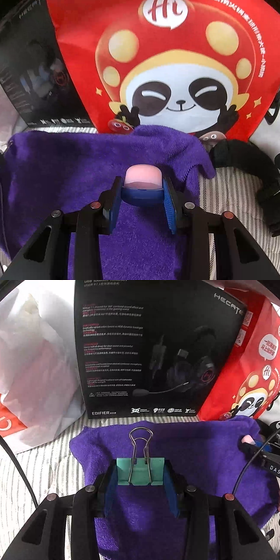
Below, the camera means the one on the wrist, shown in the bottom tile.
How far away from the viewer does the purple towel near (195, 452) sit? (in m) Close to 0.195 metres.
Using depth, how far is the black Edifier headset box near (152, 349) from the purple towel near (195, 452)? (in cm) About 16.4 centimetres apart.
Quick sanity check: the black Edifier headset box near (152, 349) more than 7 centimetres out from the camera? yes
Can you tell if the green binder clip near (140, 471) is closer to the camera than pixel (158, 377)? yes
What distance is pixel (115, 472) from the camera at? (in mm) Approximately 100 millimetres.
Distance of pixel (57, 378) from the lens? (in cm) Looks like 12.7 centimetres.
